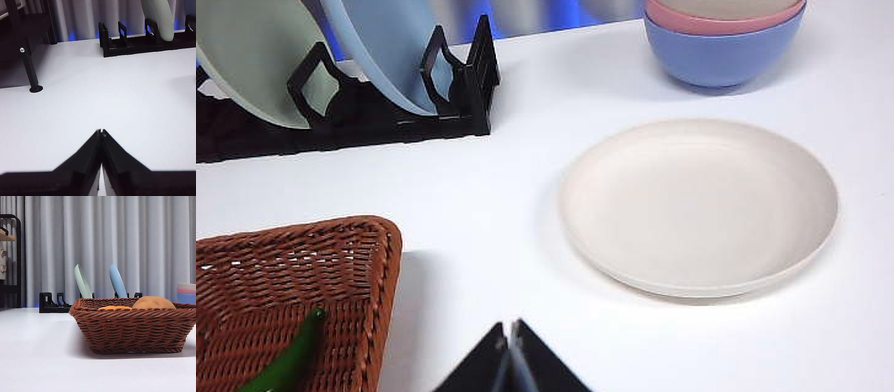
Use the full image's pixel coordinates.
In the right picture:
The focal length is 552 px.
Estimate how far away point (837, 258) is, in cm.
38.1
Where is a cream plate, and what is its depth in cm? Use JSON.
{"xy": [702, 204], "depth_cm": 43.6}
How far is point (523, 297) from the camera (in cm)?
40.2
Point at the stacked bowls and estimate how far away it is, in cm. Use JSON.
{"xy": [725, 7], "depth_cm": 46.7}
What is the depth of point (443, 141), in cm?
57.5
